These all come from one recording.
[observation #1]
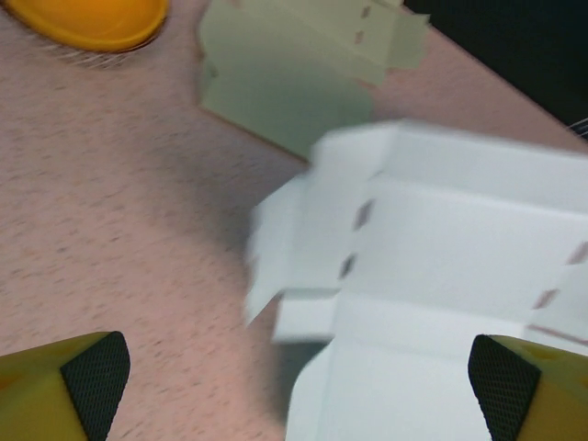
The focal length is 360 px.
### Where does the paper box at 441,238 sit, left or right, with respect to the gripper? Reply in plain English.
For the paper box at 441,238, it's right.

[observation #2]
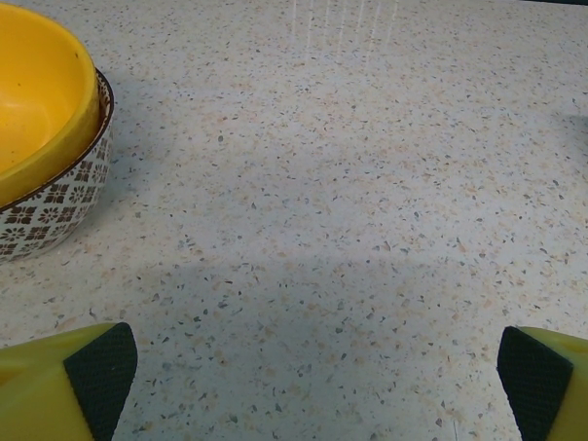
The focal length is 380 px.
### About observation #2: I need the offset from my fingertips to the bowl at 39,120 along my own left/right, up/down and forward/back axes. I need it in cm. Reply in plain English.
The move is 14cm left, 3cm up and 12cm forward.

